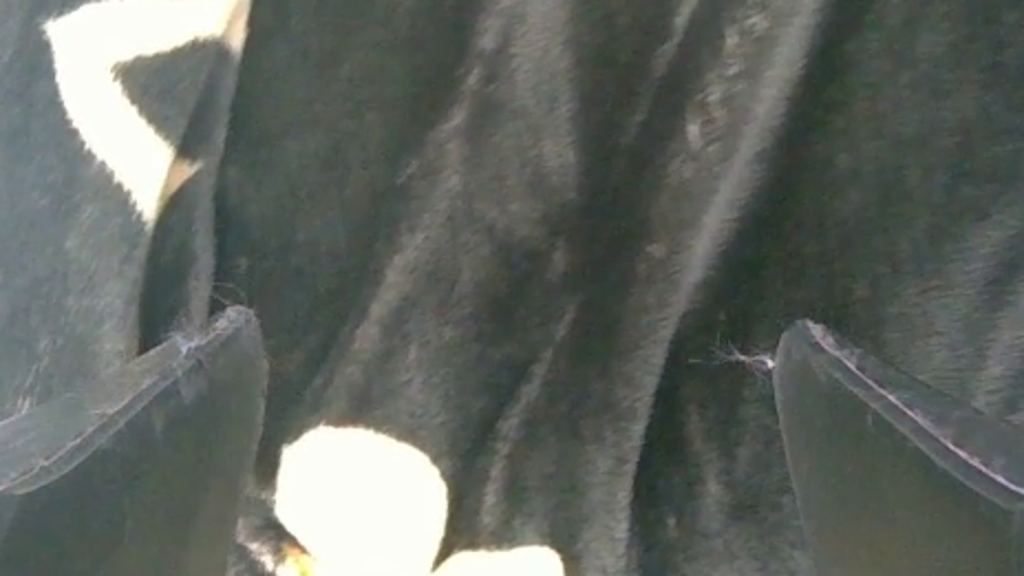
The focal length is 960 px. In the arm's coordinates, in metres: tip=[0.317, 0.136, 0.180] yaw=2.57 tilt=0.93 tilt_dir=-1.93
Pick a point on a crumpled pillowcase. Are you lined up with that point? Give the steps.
Crumpled pillowcase: pixel (605, 193)
Spot straight below the gripper: (603, 314)
Gap right in the image ≈ 0.000 m
Gap up in the image ≈ 0.027 m
Image right, in the arm's axes = (cos(yaw), sin(yaw)) = (cos(2.57), sin(2.57)) = (-0.841, 0.541)
Image up, in the arm's axes = (-sin(yaw), cos(yaw)) = (-0.541, -0.841)
Move = gap right · image right + gap up · image up = 0.000 · (-0.841, 0.541) + 0.027 · (-0.541, -0.841) = (-0.015, -0.023) m
Goal = tip + move = (0.317, 0.136) + (-0.015, -0.023) = (0.302, 0.113) m
Length of the move = √((-0.015)² + (-0.023)²) = 0.027 m
Lined up (within 0.02 m)? 0.027 ≥ 0.02, so no
